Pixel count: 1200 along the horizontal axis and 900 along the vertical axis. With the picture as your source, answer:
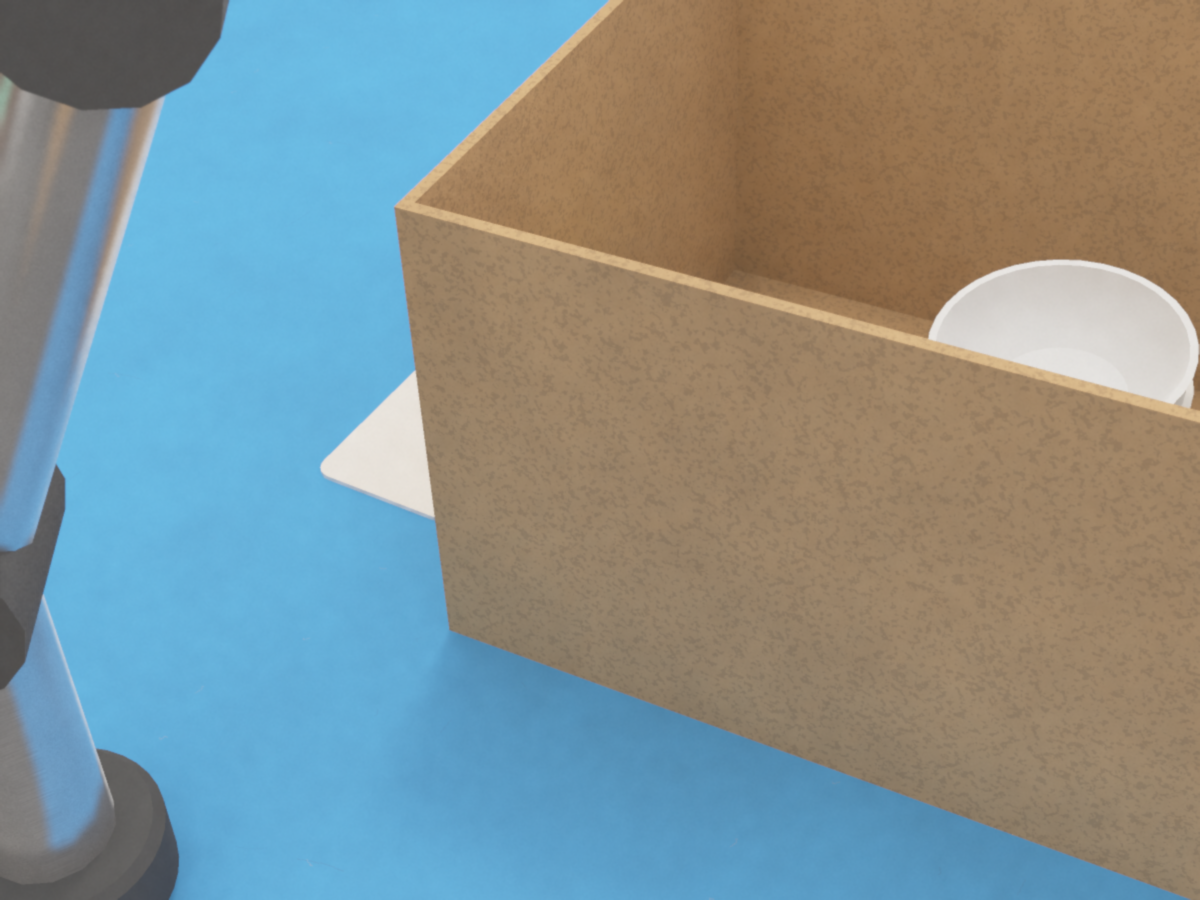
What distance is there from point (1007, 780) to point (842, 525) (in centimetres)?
12.6

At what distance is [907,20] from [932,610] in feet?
1.065

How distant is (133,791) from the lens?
68.7cm

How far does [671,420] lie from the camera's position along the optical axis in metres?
0.648

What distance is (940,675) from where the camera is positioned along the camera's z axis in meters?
0.664

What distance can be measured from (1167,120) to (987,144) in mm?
86

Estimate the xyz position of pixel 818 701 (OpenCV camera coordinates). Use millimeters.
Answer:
(85, 98, 705)

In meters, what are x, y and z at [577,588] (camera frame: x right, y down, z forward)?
(-0.009, 0.056, 0.732)

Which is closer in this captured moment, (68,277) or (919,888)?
(68,277)

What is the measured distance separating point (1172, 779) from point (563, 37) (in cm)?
71.0

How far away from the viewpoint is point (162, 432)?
0.901 metres

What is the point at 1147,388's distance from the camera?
70.7 centimetres

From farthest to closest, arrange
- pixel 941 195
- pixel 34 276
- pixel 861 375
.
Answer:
1. pixel 941 195
2. pixel 861 375
3. pixel 34 276

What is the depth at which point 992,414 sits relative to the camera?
0.579m

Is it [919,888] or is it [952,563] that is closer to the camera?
[952,563]

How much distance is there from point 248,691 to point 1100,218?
0.450 m

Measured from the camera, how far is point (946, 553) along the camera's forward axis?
62.5 centimetres

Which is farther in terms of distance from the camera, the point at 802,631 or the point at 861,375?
the point at 802,631

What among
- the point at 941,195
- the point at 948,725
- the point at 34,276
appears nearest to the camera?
the point at 34,276

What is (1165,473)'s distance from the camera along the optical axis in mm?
561

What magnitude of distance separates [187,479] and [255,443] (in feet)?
0.127

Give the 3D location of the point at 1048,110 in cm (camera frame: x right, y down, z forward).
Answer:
(20.7, -15.7, 83.7)

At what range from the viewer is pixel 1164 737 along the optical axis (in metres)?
0.630
